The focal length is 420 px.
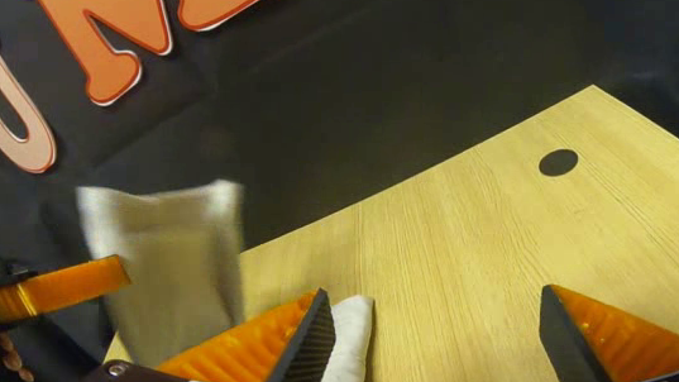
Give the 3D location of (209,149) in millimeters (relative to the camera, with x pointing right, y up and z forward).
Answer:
(-195, 65, 597)

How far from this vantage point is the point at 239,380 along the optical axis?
9.7 cm

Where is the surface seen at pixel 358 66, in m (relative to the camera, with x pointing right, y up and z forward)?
(0.021, 0.172, 0.487)

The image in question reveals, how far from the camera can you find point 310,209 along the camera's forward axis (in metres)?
0.677

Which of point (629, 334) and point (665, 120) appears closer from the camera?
point (629, 334)

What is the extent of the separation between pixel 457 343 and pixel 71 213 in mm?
796

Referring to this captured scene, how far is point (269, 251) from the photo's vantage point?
70.7 centimetres

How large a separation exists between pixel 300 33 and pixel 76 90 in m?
0.376

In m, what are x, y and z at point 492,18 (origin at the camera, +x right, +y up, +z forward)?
(0.176, 0.231, 0.428)

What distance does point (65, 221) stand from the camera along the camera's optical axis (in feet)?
2.537

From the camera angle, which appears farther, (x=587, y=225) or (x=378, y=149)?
(x=378, y=149)

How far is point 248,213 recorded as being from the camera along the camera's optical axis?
2.268 feet

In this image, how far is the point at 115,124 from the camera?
0.575 meters

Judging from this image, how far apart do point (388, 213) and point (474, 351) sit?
291 millimetres

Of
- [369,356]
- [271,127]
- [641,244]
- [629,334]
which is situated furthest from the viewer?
[271,127]

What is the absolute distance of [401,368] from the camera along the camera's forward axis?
34.9 centimetres

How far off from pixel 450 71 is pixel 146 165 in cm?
49.6

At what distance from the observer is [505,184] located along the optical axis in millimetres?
465

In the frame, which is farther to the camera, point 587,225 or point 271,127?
point 271,127

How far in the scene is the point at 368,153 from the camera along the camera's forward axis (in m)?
0.589

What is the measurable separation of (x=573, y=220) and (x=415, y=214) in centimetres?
22.0

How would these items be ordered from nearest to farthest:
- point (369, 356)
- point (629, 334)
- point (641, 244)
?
point (629, 334)
point (641, 244)
point (369, 356)

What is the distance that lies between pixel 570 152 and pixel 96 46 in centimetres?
63.6
